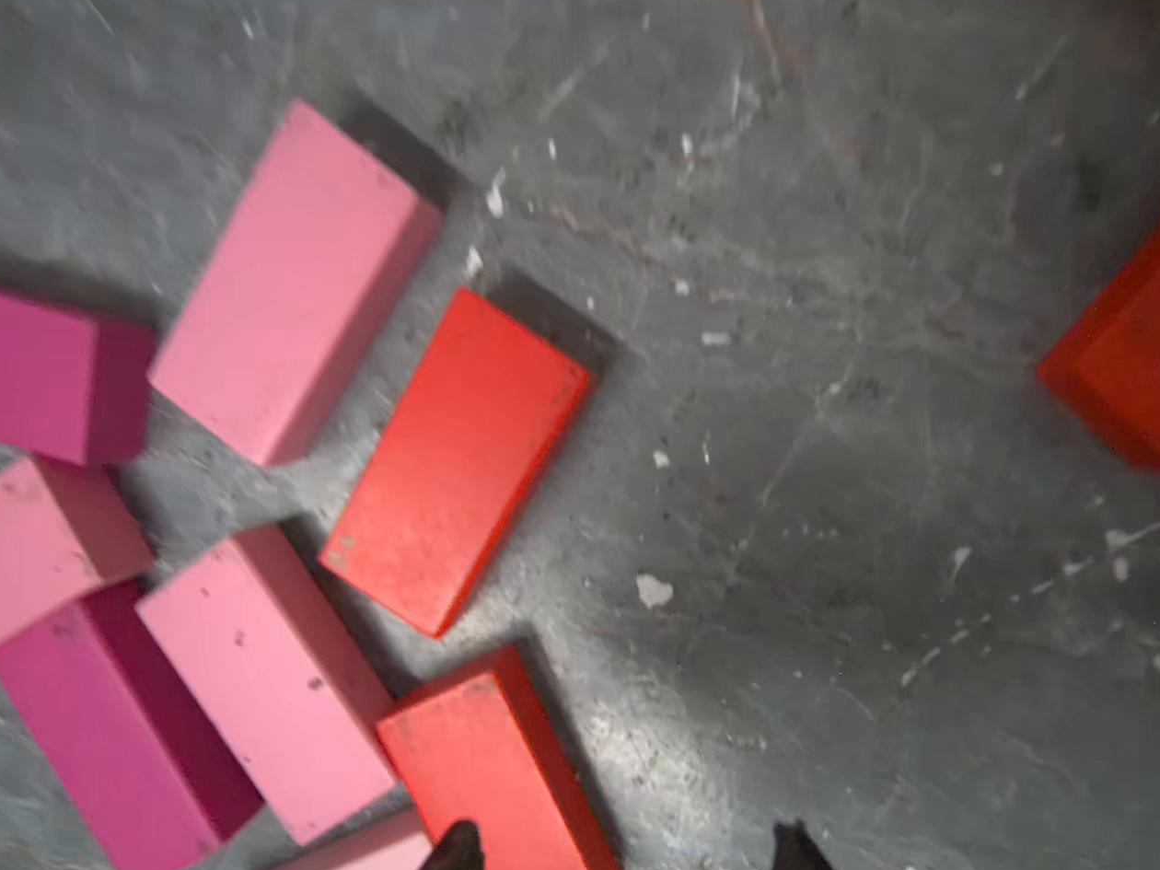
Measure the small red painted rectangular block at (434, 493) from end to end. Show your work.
Physical size ≈ 6.0 cm
Endpoints: (373, 599), (529, 330)
Apparent size = √((529 - 373)² + (599 - 330)²) = 311 px
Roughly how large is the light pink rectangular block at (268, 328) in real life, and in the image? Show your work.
Physical size ≈ 5.9 cm
Endpoints: (210, 428), (371, 156)
Apparent size = √((371 - 210)² + (428 - 156)²) = 316 px
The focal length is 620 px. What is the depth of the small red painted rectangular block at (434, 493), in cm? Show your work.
Depth = focal length · physical size / apparent size = 620 · 6.0 / 311 = 12.0 cm
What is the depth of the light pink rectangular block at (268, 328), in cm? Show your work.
Depth = focal length · physical size / apparent size = 620 · 5.9 / 316 = 11.6 cm
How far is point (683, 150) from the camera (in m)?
0.124
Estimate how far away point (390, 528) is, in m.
0.124
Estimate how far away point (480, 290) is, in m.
0.131
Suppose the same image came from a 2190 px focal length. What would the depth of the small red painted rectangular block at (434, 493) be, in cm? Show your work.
Depth = focal length · physical size / apparent size = 2190 · 6.0 / 311 = 42.3 cm
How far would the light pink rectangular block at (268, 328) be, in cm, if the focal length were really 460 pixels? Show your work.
Depth = focal length · physical size / apparent size = 460 · 5.9 / 316 = 8.6 cm
